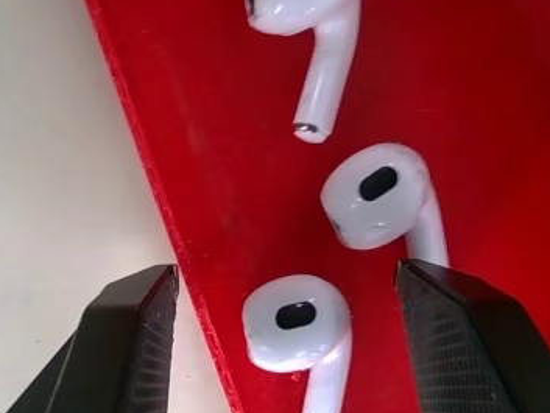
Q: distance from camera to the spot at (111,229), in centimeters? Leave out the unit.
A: 11.5
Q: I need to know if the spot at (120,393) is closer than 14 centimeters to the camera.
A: yes
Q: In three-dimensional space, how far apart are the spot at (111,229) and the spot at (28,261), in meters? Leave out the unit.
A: 0.017
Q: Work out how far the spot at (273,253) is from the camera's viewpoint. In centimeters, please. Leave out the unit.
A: 11.5
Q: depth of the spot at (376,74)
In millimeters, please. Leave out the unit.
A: 113
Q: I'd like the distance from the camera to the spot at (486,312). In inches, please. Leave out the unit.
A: 2.9
